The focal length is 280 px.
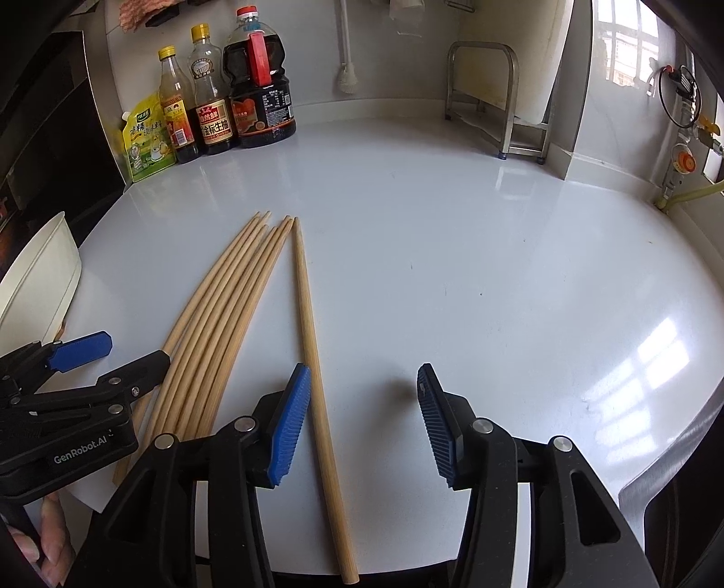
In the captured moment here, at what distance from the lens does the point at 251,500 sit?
0.169ft

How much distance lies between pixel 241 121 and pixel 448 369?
451 mm

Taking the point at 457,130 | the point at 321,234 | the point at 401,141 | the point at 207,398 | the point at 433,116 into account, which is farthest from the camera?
the point at 433,116

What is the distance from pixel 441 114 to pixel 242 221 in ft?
1.46

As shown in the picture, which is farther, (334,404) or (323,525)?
(334,404)

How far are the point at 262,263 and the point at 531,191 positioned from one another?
0.28m

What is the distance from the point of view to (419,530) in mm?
87

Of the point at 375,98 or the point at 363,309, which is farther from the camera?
the point at 375,98

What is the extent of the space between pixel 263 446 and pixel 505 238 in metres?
0.21

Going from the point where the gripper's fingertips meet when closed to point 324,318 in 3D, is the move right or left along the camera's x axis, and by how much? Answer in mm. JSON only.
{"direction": "left", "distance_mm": 23}

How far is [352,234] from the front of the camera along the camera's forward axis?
0.20 metres

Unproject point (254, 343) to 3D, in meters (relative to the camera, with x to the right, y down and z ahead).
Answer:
(-0.062, 0.020, 0.149)

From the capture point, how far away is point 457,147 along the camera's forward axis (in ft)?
1.06

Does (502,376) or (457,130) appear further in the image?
(457,130)

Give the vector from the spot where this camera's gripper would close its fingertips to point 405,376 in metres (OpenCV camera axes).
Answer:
(0.020, -0.003, 0.004)

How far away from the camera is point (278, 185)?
10.47 inches

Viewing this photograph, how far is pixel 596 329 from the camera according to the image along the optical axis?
14.0 cm

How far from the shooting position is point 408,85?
15.23 inches

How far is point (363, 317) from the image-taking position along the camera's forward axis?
0.16m

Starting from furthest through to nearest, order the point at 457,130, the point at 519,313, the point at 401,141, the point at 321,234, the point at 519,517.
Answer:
the point at 457,130, the point at 401,141, the point at 321,234, the point at 519,313, the point at 519,517

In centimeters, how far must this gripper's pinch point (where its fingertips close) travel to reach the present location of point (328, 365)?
2.2

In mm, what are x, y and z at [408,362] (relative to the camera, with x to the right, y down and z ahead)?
(23, 27, 138)

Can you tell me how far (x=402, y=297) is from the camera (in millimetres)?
164

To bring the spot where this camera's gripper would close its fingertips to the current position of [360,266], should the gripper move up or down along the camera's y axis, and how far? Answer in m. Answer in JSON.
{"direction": "up", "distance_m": 0.065}

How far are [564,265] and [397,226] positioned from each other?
5.49 inches

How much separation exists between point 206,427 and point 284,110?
44.3cm

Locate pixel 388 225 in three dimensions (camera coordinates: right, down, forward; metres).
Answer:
(0.020, -0.064, 0.208)
